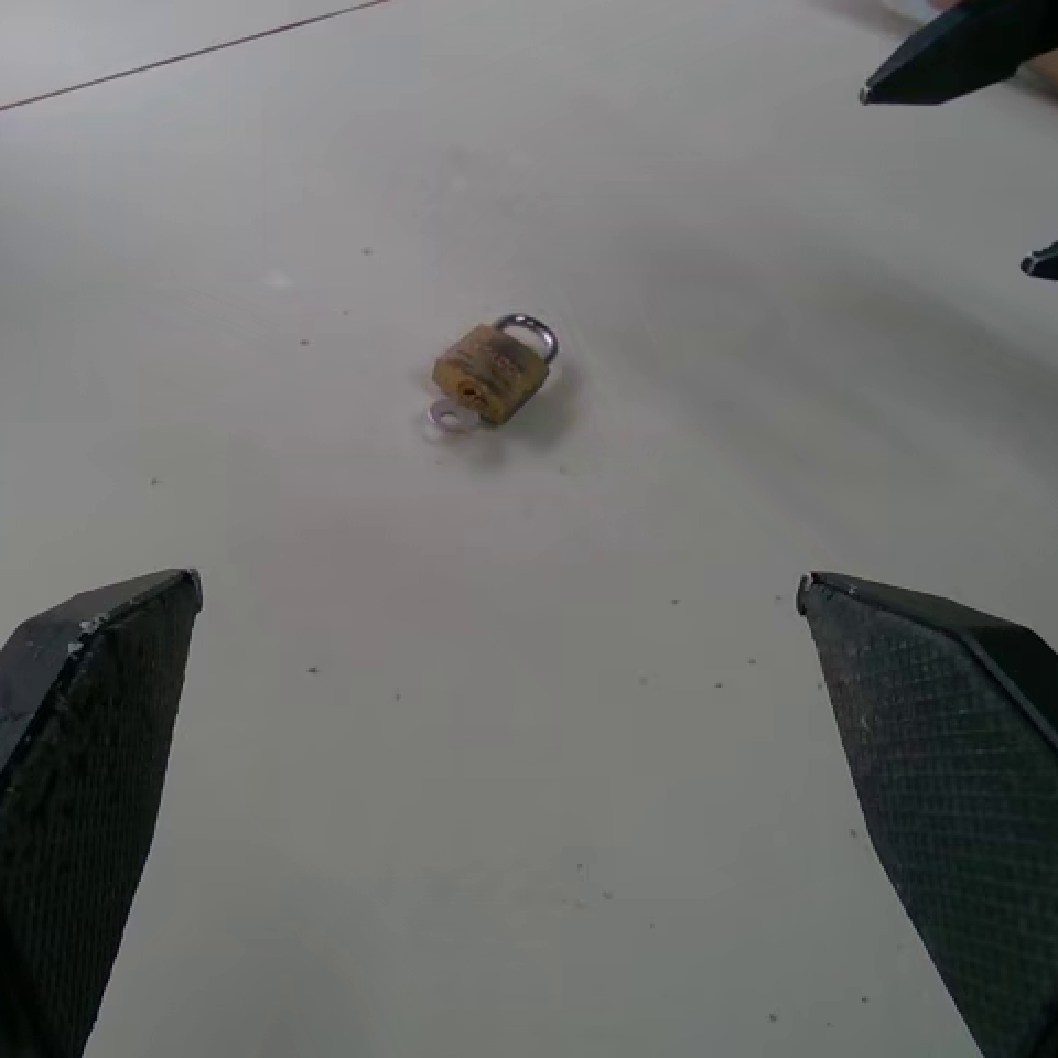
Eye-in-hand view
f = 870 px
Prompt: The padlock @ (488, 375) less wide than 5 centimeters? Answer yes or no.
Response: Yes

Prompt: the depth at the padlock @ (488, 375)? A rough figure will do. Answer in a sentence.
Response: I'd say 22 centimeters.

